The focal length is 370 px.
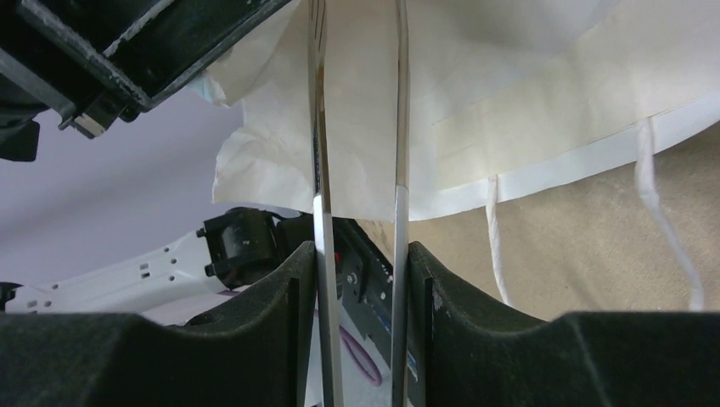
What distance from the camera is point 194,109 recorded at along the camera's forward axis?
0.602 m

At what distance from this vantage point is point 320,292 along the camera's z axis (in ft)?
0.424

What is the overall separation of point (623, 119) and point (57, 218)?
75.1cm

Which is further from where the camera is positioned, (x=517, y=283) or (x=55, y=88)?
(x=517, y=283)

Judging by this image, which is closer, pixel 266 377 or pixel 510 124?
pixel 266 377

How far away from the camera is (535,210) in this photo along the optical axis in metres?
0.204

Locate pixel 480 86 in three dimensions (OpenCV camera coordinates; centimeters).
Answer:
(6.4, -6.9, 20.6)

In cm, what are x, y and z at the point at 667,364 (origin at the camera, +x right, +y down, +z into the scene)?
(2.6, 1.4, 3.2)

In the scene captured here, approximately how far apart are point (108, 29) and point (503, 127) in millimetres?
184

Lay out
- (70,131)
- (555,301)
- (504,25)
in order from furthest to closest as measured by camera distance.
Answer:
(70,131)
(555,301)
(504,25)

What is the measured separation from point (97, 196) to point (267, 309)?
67.3cm

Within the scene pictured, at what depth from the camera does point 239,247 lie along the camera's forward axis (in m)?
0.394

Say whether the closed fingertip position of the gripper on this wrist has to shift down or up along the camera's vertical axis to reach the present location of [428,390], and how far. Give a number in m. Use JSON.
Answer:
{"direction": "down", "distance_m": 0.031}

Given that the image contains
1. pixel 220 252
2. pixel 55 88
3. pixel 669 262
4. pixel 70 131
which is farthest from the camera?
pixel 70 131

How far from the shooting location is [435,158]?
0.225 meters

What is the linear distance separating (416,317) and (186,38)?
0.421ft

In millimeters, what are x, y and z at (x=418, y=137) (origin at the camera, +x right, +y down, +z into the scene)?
(32, -44, 228)

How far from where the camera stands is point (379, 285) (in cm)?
39.1

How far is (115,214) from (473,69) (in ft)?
2.161

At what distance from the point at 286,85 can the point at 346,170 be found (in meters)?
0.052

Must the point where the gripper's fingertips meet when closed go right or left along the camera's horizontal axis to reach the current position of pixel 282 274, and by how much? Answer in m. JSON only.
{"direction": "left", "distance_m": 0.023}

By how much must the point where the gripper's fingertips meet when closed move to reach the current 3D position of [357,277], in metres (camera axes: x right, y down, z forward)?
(-0.009, 0.062, 0.265)

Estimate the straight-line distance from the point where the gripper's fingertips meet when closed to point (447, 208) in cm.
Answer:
9.2

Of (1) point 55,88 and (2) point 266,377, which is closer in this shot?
(2) point 266,377

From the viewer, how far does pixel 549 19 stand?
167 millimetres

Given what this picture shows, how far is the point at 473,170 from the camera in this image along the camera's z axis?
0.704 feet

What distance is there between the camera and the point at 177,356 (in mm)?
43
